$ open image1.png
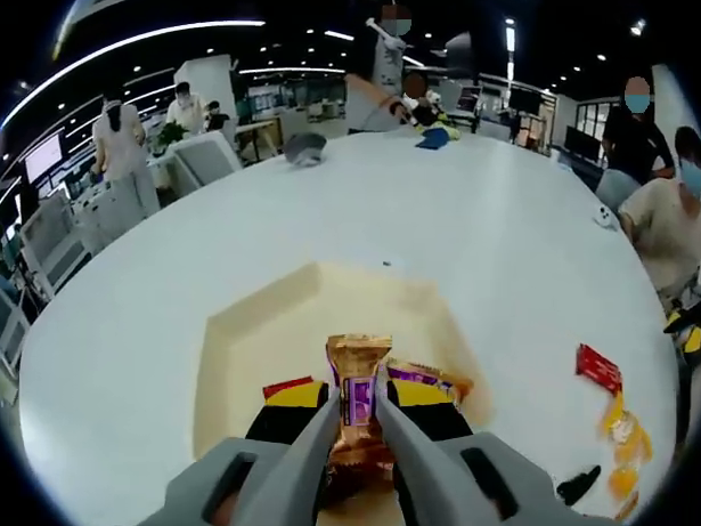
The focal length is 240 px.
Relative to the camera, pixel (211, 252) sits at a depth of 31.1 cm.
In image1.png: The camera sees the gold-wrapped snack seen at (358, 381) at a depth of 10.2 cm.
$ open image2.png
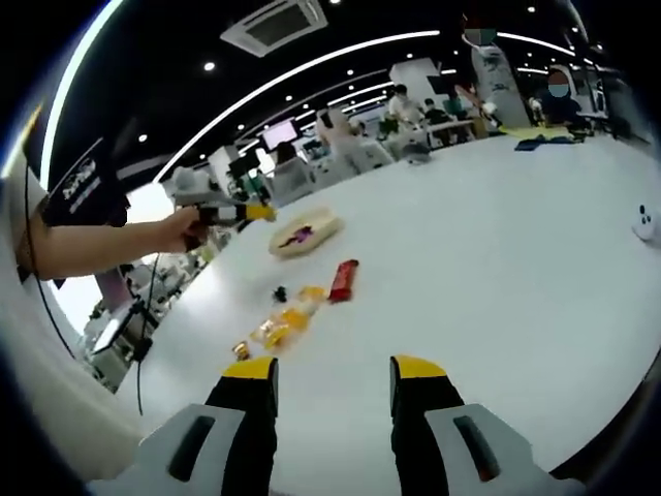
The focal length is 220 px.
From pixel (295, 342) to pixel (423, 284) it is 18.0 cm.
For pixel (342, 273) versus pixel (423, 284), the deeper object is pixel (342, 273).
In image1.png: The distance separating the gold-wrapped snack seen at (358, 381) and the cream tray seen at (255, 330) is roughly 12.0 cm.
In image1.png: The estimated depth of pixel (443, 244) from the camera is 30.5 cm.
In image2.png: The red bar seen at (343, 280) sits 31.7 cm from the camera.
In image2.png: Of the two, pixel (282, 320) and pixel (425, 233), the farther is pixel (425, 233).
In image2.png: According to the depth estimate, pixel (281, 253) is 51.6 cm from the camera.
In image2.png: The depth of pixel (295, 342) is 26.5 cm.
